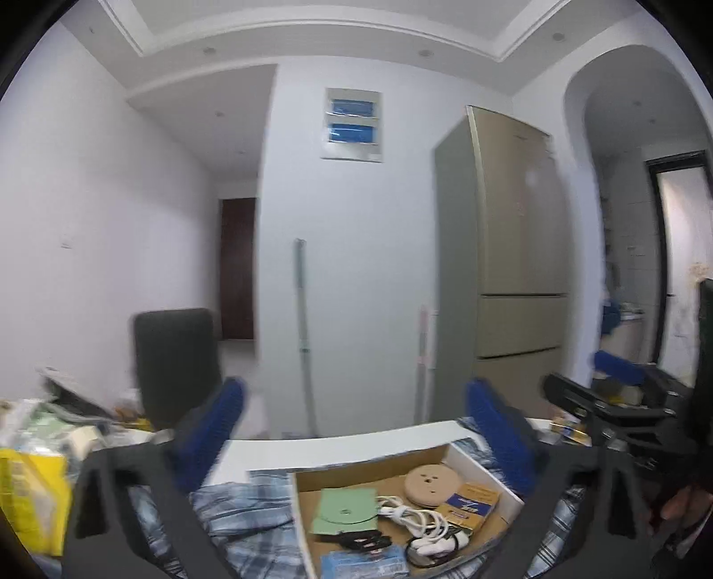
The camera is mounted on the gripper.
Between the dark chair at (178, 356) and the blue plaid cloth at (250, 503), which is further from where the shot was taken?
the dark chair
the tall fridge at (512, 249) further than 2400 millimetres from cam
no
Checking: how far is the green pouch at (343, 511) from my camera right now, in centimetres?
24.8 centimetres
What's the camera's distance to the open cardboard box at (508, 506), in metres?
0.220 metres
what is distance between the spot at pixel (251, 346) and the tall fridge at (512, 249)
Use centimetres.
363.0 centimetres
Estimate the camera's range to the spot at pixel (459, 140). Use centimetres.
102.6 centimetres
